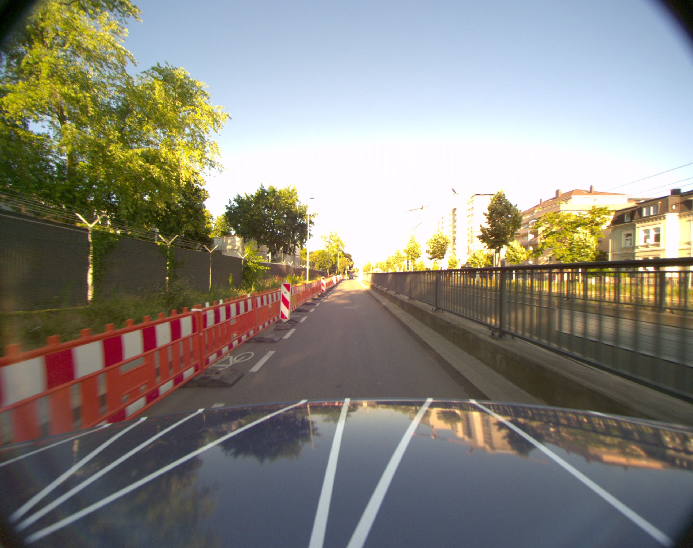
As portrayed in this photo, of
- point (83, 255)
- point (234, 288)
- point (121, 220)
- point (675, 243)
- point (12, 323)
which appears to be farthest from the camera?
point (675, 243)

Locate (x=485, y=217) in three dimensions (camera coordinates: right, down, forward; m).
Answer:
(8.19, -3.52, 14.46)

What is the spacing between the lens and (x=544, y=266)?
5154 centimetres

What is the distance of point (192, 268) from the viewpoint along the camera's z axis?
9.74m

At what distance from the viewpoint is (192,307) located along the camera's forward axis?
7805 millimetres

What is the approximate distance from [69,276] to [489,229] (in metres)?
17.8

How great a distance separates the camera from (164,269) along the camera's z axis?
8.28m

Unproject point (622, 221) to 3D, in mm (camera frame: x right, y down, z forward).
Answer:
(42832, -8649, 37916)

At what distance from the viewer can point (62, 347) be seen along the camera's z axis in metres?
4.26

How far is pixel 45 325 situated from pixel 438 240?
24273 millimetres

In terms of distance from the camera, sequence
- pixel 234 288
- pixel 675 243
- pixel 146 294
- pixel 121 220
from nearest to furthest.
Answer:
pixel 146 294 → pixel 234 288 → pixel 121 220 → pixel 675 243

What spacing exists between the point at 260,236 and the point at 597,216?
56.6m

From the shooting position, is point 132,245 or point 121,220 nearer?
point 132,245

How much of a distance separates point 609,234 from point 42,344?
60324 mm

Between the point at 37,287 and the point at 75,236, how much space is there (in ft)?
4.45

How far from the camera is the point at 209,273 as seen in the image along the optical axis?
10.9 metres

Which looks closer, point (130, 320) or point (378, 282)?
point (130, 320)

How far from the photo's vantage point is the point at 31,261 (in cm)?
484

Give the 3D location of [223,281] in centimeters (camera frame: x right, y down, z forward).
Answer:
(-614, 25, 1206)

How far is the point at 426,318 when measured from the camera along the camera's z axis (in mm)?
6021

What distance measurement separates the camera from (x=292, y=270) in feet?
88.4

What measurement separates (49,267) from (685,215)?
55.6 m

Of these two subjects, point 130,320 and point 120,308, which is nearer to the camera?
point 130,320
